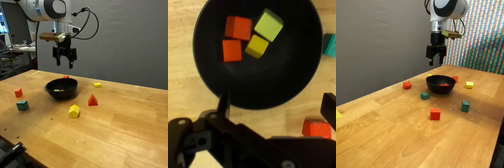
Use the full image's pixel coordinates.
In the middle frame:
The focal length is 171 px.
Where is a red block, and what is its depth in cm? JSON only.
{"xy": [242, 28], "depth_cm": 24.0}
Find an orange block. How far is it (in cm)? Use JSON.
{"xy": [232, 50], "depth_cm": 26.0}
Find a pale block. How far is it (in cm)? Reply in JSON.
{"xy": [269, 27], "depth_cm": 24.3}
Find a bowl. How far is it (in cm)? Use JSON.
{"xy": [281, 77], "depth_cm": 28.3}
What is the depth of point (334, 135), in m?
0.352
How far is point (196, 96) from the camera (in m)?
0.303
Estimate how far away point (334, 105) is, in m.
0.139
